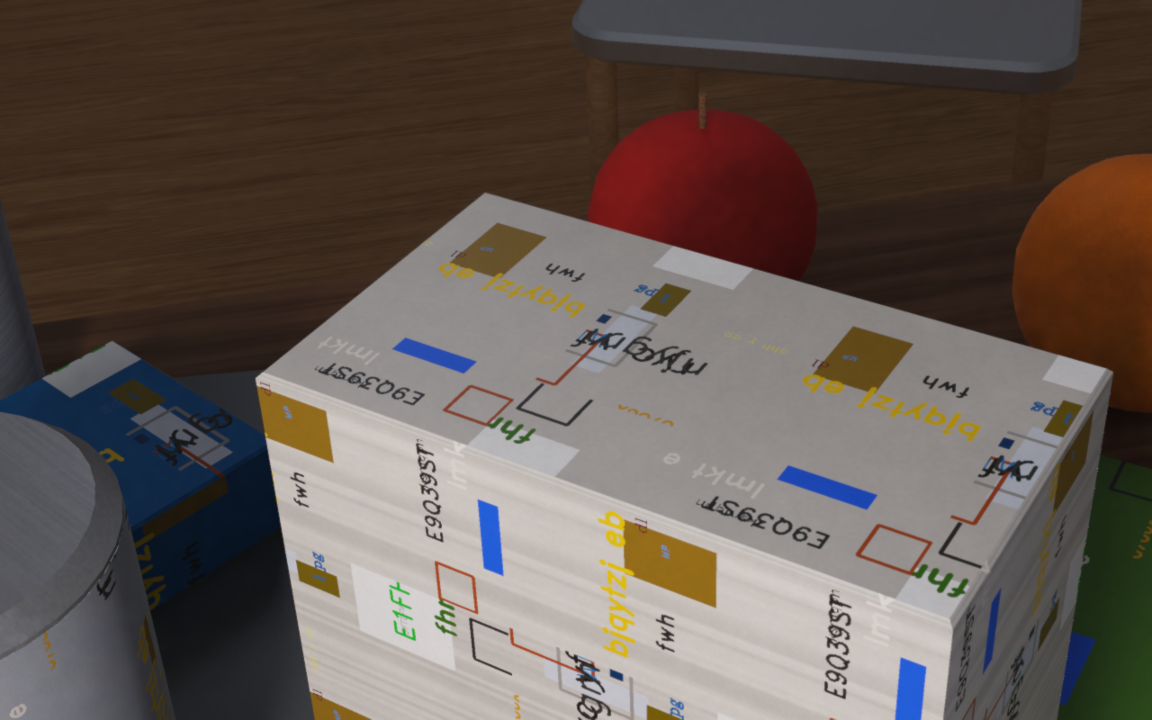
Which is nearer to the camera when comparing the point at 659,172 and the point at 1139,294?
the point at 1139,294

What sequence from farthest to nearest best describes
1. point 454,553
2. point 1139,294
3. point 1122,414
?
point 1122,414
point 1139,294
point 454,553

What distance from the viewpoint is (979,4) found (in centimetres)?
161.2

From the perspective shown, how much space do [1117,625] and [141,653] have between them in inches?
8.80

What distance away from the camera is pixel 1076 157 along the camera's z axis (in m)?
2.307

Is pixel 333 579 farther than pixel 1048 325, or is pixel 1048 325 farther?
pixel 1048 325

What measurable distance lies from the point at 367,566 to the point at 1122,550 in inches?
9.59

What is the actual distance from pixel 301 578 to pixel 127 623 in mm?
63

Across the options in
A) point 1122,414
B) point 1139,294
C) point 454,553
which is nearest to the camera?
point 454,553

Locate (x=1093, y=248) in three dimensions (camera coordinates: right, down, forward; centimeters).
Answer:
(13.4, -2.9, 47.2)

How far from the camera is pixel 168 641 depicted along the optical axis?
1.463 feet

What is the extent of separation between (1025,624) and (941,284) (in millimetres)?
330

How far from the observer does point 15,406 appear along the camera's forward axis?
0.481m

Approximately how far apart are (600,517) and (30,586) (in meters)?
0.118

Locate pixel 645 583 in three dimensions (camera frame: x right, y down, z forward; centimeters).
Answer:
(0.9, 2.8, 23.1)

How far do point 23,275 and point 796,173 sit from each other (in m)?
1.806

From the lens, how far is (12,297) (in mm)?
490

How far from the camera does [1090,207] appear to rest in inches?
18.85

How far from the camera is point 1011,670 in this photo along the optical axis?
0.242 m

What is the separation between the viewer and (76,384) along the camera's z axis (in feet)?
1.601

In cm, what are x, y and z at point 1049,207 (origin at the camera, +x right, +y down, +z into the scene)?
(12.8, -4.1, 49.2)

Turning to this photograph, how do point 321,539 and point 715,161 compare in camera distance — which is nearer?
point 321,539

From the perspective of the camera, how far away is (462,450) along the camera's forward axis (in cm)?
23.7
